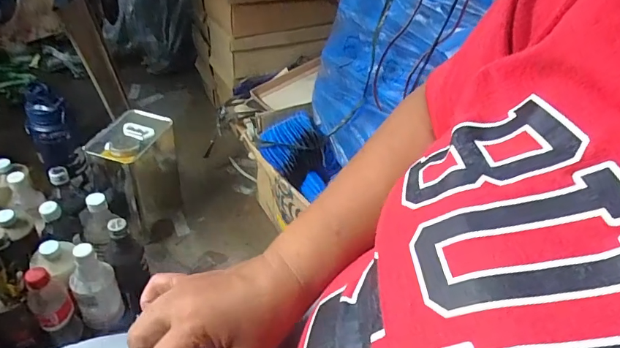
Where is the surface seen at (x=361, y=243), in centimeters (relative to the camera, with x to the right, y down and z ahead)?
(3.7, 5.0, 31.6)

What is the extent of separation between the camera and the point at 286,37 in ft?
3.555

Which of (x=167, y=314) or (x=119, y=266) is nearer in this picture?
(x=167, y=314)

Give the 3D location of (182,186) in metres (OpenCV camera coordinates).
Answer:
(-0.307, 0.031, 1.052)

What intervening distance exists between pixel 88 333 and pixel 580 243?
2.736 ft

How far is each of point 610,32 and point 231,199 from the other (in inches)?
37.66

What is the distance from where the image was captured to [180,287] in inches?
11.83

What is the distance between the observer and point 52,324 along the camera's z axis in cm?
68.0

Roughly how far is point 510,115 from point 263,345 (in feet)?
0.677

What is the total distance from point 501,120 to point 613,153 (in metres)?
0.052

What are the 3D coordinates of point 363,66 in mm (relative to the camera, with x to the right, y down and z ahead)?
(91, -183, 744)

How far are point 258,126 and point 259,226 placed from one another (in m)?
0.237

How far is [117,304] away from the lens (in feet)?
2.418

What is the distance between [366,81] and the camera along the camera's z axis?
0.728 meters

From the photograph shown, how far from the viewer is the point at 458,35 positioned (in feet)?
1.925

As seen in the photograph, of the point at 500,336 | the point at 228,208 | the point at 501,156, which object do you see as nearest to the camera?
the point at 500,336

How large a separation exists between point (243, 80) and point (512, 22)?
929 mm

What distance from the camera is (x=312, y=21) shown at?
1.094 metres

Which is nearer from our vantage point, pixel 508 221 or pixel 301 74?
pixel 508 221

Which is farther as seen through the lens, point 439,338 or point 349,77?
point 349,77

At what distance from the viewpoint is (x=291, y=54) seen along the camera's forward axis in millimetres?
1133

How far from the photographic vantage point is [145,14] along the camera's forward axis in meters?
1.365

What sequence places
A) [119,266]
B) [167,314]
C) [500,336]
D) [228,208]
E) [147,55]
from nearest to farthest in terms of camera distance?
[500,336] → [167,314] → [119,266] → [228,208] → [147,55]
